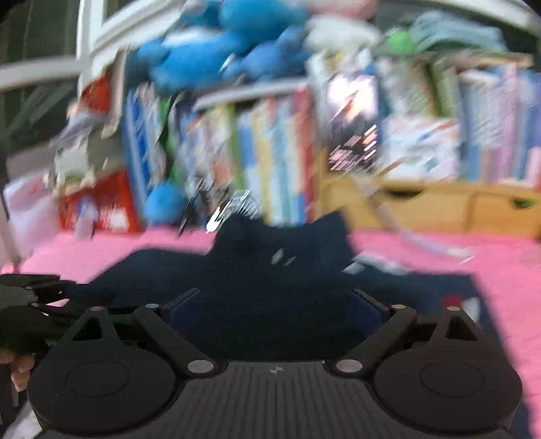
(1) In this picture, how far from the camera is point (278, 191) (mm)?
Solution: Its depth is about 431 millimetres.
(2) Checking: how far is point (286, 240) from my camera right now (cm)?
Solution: It's about 32.7 centimetres away.
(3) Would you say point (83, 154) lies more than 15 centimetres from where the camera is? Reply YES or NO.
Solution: YES
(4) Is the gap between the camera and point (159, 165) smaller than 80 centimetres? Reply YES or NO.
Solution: YES
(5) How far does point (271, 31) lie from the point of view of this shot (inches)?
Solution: Looks like 12.2 inches.
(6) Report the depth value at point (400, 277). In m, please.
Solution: The depth is 0.232 metres.
